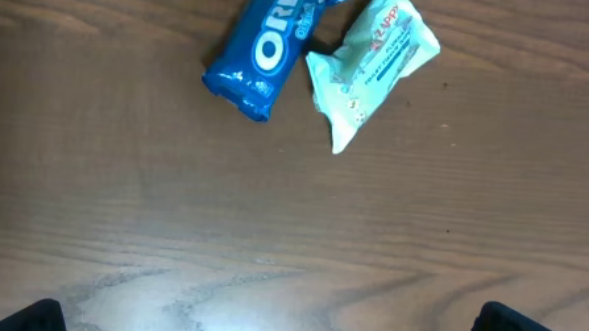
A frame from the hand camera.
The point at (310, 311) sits 36cm from the camera.
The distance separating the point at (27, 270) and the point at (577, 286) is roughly 48cm.
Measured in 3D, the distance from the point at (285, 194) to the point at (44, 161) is 19cm.
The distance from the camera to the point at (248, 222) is 35cm.
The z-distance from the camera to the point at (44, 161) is 32cm.
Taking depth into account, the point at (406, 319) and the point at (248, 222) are 16cm apart.
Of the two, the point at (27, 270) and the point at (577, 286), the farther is the point at (577, 286).
